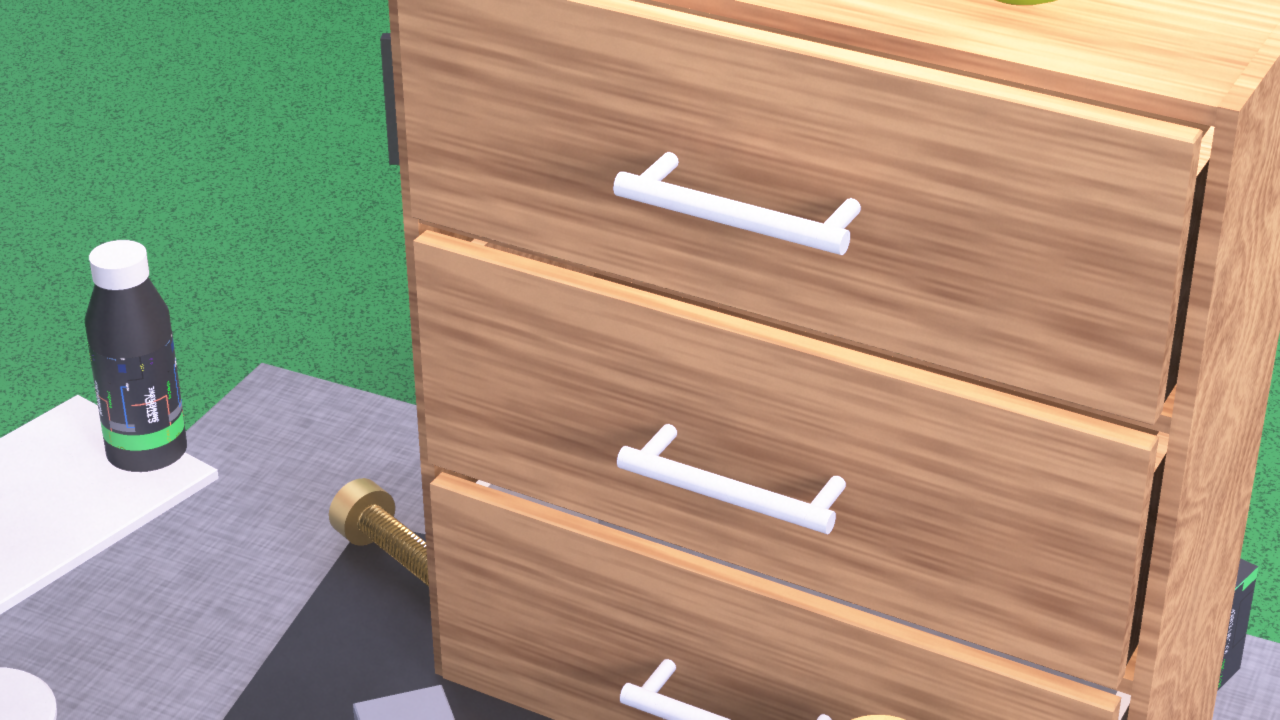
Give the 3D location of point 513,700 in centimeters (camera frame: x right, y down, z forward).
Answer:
(-7.1, 19.0, 130.4)

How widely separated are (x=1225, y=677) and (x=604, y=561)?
1.248ft

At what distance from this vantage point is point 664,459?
111.6cm

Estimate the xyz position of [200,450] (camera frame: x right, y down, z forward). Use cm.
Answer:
(-28.9, 6.0, 153.4)

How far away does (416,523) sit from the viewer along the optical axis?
1.47 m

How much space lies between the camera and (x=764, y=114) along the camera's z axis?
102.4 cm

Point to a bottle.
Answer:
(133, 361)

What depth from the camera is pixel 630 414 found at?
3.780 ft

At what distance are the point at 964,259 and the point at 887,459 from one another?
120mm

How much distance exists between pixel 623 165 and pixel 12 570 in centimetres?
40.9

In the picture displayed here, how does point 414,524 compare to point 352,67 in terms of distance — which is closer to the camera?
point 414,524

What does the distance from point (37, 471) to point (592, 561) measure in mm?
326

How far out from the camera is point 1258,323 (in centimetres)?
109.0

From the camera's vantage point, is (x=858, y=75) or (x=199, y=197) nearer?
(x=858, y=75)

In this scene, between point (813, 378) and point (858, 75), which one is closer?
point (858, 75)

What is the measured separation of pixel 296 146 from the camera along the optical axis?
3.29 meters

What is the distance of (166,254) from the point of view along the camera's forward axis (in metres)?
3.04

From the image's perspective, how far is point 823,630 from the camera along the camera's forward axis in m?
1.16
